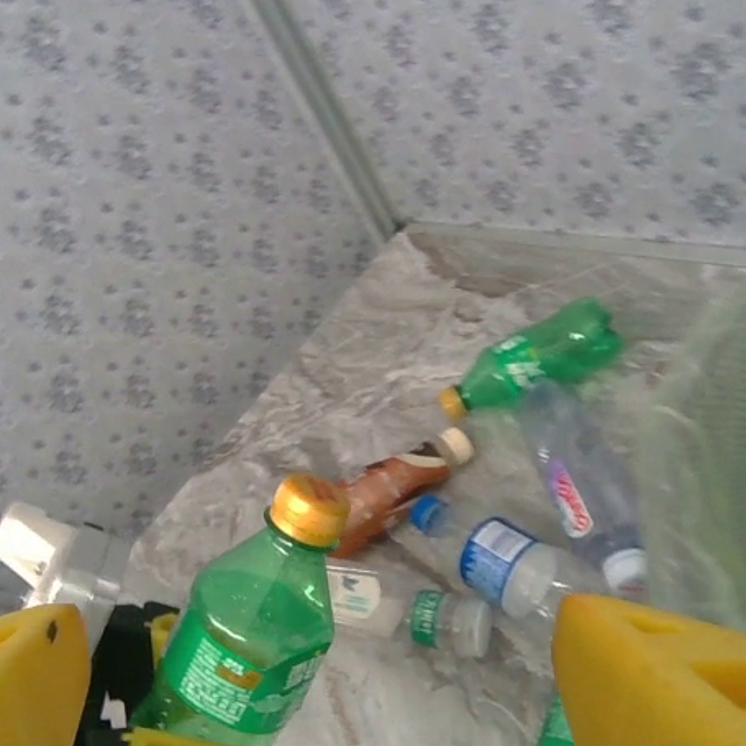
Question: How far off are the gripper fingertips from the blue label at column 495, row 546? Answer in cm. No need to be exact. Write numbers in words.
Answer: thirty-eight centimetres

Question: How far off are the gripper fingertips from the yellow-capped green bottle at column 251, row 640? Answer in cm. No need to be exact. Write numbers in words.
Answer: sixteen centimetres

